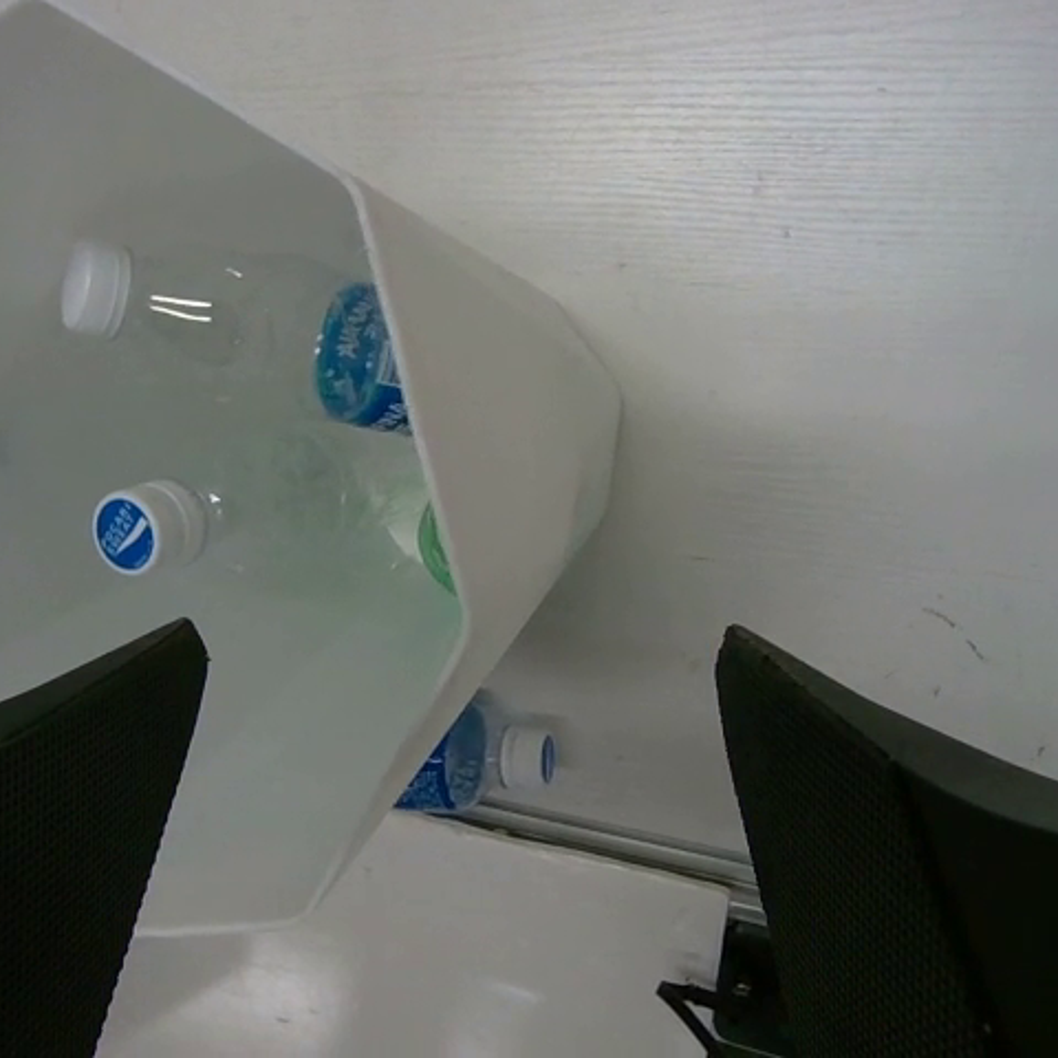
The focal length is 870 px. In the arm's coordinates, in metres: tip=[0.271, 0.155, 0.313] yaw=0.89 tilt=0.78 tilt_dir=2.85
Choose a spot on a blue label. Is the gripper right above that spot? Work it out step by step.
Blue label: at (124, 530)
Spot straight below the gripper: (701, 473)
Gap right in the picture ≈ -0.155 m
Gap up in the picture ≈ -0.004 m
Picture right, in the arm's axes = (cos(yaw), sin(yaw)) = (cos(0.89), sin(0.89)) = (0.629, 0.777)
Picture up, in the arm's axes = (-sin(yaw), cos(yaw)) = (-0.777, 0.629)
Move = gap right × picture right + gap up × picture up = -0.155 × (0.629, 0.777) + (-0.004) × (-0.777, 0.629) = (-0.094, -0.123) m
New position = tip + move = (0.271, 0.155) + (-0.094, -0.123) = (0.177, 0.032) m
Distance to move = √((-0.094)² + (-0.123)²) = 0.155 m
Lined up (within 0.02 m)? 0.155 ≥ 0.02, so no
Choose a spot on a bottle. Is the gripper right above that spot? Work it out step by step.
Bottle: at (490, 750)
Spot straight below the gripper: (701, 473)
Gap right in the picture ≈ -0.105 m
Gap up in the picture ≈ -0.157 m
Picture right, in the arm's axes = (cos(yaw), sin(yaw)) = (cos(0.89), sin(0.89)) = (0.629, 0.777)
Picture up, in the arm's axes = (-sin(yaw), cos(yaw)) = (-0.777, 0.629)
Move = gap right × picture right + gap up × picture up = -0.105 × (0.629, 0.777) + (-0.157) × (-0.777, 0.629) = (0.056, -0.180) m
New position = tip + move = (0.271, 0.155) + (0.056, -0.180) = (0.327, -0.025) m
Distance to move = √(0.056² + (-0.180)²) = 0.189 m
Lined up (within 0.02 m)? 0.189 ≥ 0.02, so no
